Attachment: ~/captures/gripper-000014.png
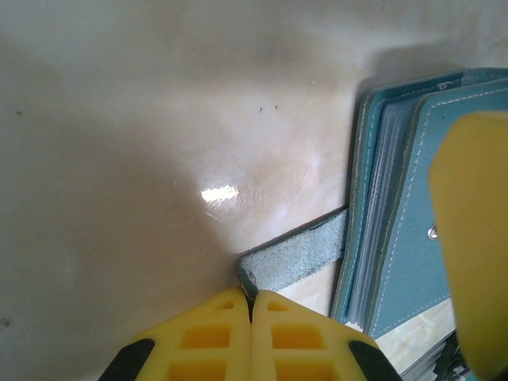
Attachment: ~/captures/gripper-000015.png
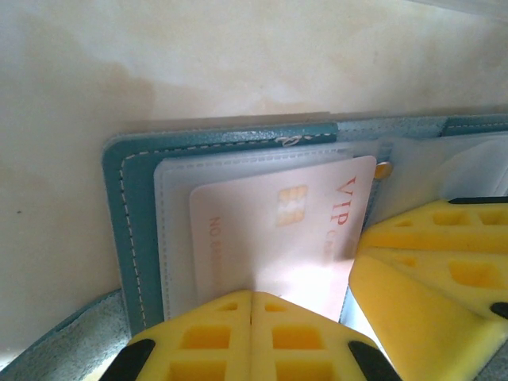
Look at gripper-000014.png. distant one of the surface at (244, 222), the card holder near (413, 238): card holder near (413, 238)
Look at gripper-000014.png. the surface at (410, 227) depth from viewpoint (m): 0.106
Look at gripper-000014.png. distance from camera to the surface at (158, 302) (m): 0.082
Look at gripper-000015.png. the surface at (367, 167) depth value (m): 0.089
